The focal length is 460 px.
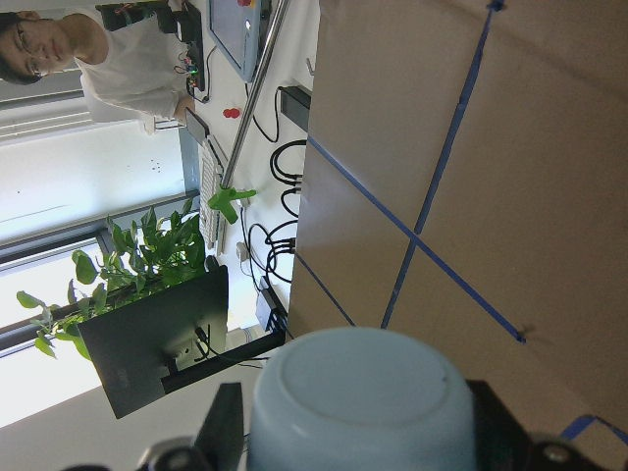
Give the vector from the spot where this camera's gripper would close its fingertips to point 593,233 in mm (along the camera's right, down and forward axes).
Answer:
(201, -60, 190)

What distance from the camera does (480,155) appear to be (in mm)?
419

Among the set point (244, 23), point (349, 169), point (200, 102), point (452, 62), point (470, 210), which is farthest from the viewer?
point (200, 102)

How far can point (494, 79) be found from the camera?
1.255ft

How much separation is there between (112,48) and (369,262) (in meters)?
1.161

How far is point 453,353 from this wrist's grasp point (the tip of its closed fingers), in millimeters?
415

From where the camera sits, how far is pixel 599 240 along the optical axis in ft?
1.142

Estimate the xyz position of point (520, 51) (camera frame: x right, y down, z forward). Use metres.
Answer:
(0.160, -0.144, 0.356)

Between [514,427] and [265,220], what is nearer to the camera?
[514,427]

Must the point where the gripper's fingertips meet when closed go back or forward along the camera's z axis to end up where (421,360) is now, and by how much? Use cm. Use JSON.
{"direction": "back", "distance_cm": 2.4}

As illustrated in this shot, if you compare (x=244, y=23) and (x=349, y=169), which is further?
(x=244, y=23)

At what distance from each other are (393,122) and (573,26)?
0.209 m

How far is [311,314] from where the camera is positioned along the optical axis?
0.860 m

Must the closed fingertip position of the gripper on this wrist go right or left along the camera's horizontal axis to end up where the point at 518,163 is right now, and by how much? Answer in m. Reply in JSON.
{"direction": "right", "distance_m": 0.160}

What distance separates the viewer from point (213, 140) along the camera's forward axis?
1229 mm

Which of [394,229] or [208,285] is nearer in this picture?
[394,229]

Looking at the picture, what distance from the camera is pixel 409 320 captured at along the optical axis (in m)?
0.593

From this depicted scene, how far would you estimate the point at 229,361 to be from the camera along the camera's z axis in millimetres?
1146

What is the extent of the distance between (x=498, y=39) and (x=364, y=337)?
0.321m

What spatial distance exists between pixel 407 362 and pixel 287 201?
73.7 centimetres

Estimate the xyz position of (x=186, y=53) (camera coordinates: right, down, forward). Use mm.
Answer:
(-332, -468, 1171)

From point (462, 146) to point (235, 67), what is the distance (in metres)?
0.625

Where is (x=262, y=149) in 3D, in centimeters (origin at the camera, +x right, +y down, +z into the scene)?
(-11.6, -18.6, 98.7)

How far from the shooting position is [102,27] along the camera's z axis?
1.347 meters

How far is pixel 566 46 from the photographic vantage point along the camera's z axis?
325mm

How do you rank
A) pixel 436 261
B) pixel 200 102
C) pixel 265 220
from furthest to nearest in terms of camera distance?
1. pixel 200 102
2. pixel 265 220
3. pixel 436 261

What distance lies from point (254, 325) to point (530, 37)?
1190 millimetres
